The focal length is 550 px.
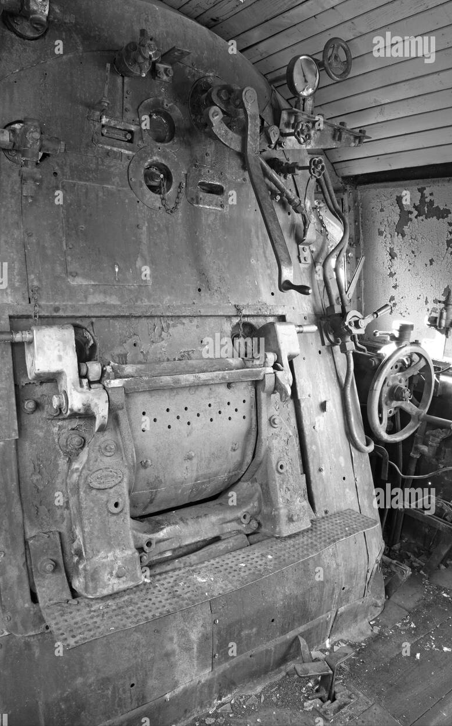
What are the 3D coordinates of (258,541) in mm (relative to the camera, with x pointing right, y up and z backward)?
(174, -960, -2916)

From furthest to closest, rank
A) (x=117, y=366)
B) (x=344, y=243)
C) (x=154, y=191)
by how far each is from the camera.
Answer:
(x=344, y=243) > (x=154, y=191) > (x=117, y=366)

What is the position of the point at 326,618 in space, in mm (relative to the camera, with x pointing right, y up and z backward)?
(552, -1398, -2959)

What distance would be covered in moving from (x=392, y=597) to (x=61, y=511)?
2.29 meters

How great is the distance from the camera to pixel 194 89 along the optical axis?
2.95 m

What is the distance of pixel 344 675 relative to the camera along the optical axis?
2.83 meters

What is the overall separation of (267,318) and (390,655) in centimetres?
201

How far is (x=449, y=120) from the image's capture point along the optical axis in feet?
12.3

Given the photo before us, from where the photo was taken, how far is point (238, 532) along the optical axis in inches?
113

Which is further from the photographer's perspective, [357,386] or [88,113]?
[357,386]

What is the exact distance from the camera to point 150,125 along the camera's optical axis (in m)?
2.85

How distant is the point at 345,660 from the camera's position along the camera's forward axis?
2.90 meters

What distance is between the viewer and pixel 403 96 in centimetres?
380

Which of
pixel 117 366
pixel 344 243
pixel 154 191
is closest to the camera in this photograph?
pixel 117 366

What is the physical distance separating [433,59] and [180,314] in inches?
92.4

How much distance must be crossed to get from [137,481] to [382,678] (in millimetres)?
1664

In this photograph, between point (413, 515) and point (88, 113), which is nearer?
point (88, 113)

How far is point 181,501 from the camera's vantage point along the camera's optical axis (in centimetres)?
284

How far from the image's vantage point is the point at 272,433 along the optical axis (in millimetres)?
2977

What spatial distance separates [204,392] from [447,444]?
77.9 inches

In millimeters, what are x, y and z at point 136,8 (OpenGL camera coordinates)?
(-440, 1752, -2751)

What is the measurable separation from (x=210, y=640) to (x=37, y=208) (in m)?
2.08

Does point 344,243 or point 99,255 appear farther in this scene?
point 344,243
